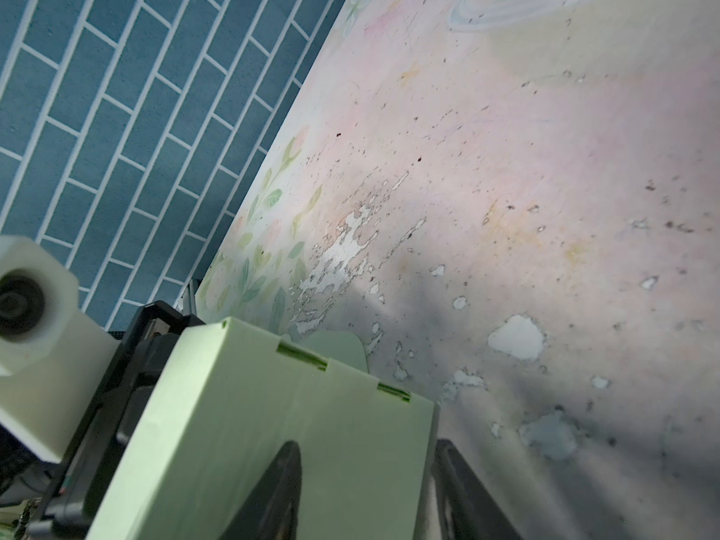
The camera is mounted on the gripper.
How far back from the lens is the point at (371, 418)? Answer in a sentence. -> The point at (371, 418) is at a depth of 11.5 cm.
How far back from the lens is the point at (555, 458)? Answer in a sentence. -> The point at (555, 458) is at a depth of 10.4 cm.
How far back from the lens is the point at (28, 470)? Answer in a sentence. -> The point at (28, 470) is at a depth of 14.5 cm.
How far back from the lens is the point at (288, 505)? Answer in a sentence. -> The point at (288, 505) is at a depth of 7.7 cm.
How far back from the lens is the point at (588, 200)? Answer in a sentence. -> The point at (588, 200) is at a depth of 12.8 cm.
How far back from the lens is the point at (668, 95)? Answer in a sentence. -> The point at (668, 95) is at a depth of 12.1 cm.
